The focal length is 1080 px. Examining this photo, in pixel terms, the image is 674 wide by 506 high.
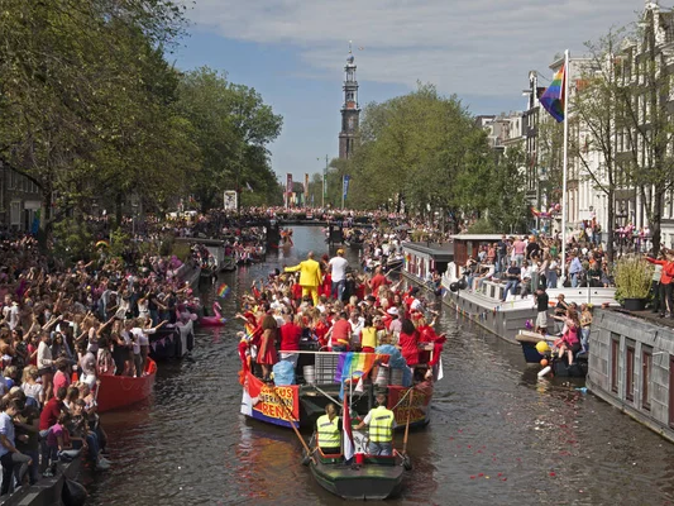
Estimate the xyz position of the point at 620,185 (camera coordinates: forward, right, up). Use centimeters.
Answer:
(4781, 1248, 298)

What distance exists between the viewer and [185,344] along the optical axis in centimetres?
3549

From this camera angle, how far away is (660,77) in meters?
45.8

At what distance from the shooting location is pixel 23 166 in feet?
148

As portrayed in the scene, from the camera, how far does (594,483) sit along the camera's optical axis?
20699 millimetres

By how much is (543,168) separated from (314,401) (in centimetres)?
5676

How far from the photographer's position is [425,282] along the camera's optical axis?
64021 mm

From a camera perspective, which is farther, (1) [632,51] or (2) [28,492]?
(1) [632,51]

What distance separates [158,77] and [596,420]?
40.6 metres

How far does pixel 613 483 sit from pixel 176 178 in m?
30.4

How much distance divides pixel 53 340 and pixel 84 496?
5019 millimetres

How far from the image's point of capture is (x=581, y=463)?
22153 millimetres

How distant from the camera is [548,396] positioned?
29.2 m

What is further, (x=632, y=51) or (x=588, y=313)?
(x=632, y=51)

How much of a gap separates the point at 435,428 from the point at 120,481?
8162mm

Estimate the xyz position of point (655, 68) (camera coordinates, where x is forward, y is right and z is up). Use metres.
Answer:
(44.79, 13.15, 7.59)

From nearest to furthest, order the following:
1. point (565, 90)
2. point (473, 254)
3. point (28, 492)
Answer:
point (28, 492)
point (565, 90)
point (473, 254)

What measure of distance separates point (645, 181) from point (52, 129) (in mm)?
28018

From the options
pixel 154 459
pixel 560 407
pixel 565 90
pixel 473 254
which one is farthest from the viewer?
pixel 473 254

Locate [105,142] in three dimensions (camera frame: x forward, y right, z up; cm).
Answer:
(2913, -626, 299)

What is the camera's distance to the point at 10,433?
1520 cm

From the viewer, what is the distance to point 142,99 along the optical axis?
3700 cm

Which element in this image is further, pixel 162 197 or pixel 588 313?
pixel 162 197
